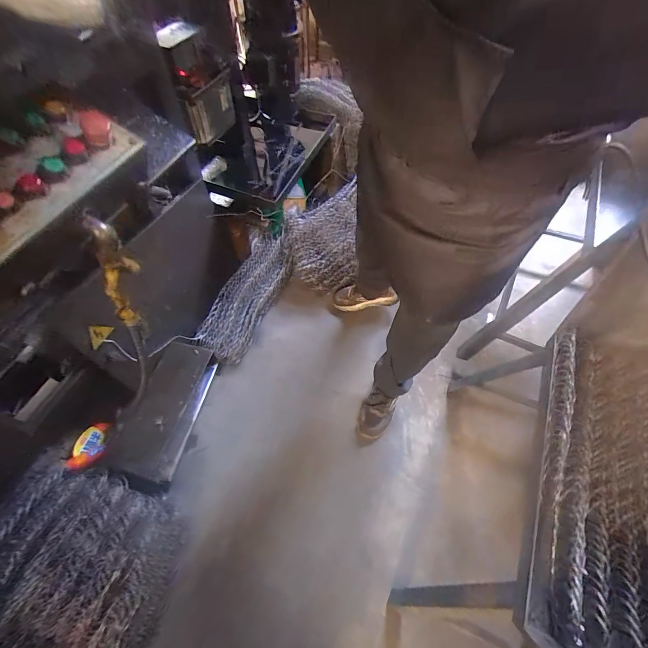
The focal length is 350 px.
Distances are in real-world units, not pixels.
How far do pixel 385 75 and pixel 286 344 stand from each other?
3.559ft

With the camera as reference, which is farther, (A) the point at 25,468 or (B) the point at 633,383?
(A) the point at 25,468

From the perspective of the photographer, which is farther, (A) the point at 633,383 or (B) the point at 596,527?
(A) the point at 633,383

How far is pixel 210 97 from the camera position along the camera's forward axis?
1.07 metres

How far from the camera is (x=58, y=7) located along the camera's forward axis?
0.33 metres

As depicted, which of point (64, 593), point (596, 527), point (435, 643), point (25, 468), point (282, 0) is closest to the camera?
point (596, 527)

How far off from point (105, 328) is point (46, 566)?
21.69 inches

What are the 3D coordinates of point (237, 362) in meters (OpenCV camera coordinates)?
(-0.307, 0.136, 1.233)

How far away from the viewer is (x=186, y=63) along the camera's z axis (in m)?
0.97

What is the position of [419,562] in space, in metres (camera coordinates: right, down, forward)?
(0.261, 0.649, 0.949)

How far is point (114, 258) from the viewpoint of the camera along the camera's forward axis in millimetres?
592

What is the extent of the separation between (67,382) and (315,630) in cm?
95.4

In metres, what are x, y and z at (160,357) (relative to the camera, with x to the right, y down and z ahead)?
(-0.508, 0.105, 1.083)

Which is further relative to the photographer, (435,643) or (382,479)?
(382,479)

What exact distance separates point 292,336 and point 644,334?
0.99 metres

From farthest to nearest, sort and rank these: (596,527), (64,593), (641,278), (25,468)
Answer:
(25,468)
(64,593)
(641,278)
(596,527)

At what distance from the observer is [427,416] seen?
3.837 feet

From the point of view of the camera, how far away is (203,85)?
1026mm

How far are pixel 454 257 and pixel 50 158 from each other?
601 mm

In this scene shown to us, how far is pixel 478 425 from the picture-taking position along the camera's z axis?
1.13m

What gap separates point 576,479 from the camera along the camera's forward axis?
1.822 feet

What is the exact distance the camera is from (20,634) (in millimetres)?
681

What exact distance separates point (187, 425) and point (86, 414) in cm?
35.4
